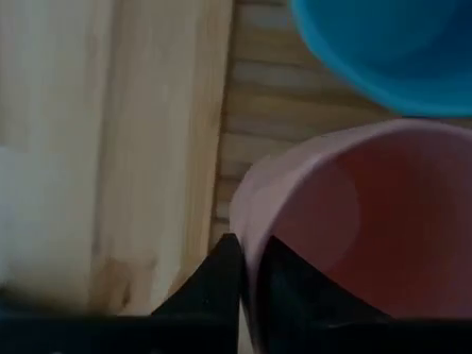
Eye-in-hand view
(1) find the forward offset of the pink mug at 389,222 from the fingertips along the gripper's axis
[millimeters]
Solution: The pink mug at 389,222 is 43 mm ahead.
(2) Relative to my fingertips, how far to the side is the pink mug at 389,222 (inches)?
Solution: 2.6 in to the right, roughly.
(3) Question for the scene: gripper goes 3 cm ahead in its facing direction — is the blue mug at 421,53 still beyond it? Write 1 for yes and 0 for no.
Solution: 1
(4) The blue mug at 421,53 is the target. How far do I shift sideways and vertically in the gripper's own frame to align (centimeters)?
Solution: Move 8.1 cm to the right and 6.3 cm up.
